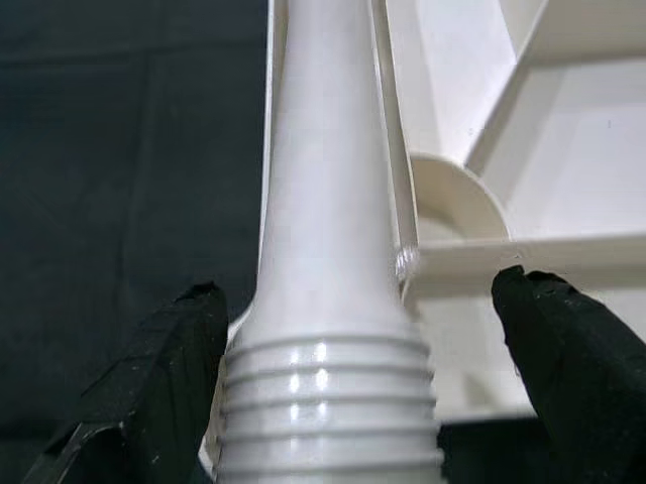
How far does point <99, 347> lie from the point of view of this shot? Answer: 174 millimetres
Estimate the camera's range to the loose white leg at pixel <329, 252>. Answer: 87 millimetres
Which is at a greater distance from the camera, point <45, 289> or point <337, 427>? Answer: Point <45, 289>
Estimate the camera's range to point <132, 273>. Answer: 187 millimetres
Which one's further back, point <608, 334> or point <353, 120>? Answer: Point <353, 120>
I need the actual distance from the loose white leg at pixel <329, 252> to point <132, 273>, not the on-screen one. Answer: 134 millimetres
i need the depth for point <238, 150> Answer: 210 millimetres
